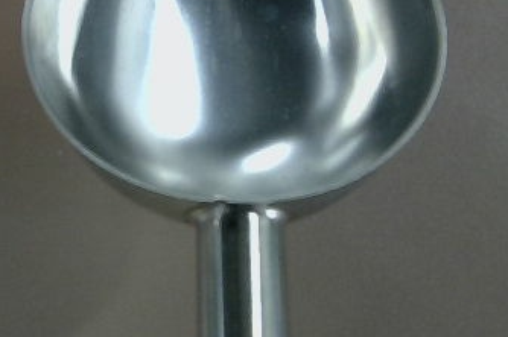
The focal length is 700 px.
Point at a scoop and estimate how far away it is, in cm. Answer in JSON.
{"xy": [233, 20], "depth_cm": 19.7}
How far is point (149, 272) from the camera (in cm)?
32.2
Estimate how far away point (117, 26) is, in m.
0.196
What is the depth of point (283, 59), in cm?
19.2
